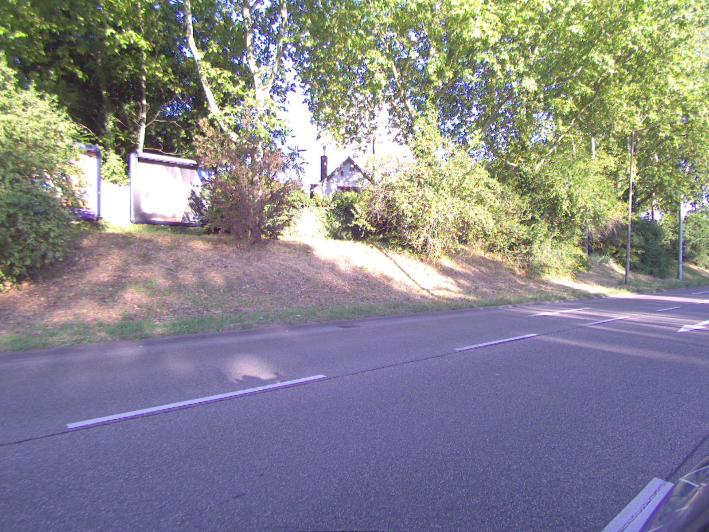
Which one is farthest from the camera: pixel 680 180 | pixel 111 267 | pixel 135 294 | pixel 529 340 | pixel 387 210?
pixel 680 180

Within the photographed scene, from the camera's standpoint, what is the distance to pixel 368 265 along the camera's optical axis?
1805 cm

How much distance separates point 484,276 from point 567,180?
11.1m

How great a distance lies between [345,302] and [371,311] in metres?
1.19

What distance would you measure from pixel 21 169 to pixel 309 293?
315 inches

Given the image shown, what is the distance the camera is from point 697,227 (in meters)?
53.1

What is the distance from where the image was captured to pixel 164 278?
1226cm

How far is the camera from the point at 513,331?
9915 mm

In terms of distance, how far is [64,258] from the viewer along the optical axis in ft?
38.0

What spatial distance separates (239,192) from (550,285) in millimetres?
16689

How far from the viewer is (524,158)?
28785mm

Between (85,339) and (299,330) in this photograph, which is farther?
(299,330)

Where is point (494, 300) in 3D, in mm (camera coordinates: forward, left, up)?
(16272, -5116, -1213)

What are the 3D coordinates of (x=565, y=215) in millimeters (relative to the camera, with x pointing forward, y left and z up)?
(26339, -12428, 2867)

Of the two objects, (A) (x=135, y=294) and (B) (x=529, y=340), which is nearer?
(B) (x=529, y=340)

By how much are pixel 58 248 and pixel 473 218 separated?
14.5 m

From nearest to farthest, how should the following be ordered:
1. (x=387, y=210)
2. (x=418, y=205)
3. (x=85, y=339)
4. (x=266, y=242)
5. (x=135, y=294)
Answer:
(x=85, y=339), (x=135, y=294), (x=266, y=242), (x=418, y=205), (x=387, y=210)

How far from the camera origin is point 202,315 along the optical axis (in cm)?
1023

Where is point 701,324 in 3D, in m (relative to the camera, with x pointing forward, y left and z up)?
(11.58, -8.88, -1.44)

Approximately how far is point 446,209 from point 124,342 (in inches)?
537

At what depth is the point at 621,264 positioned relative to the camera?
3812 centimetres

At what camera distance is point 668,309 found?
1582cm

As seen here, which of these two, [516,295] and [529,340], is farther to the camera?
[516,295]
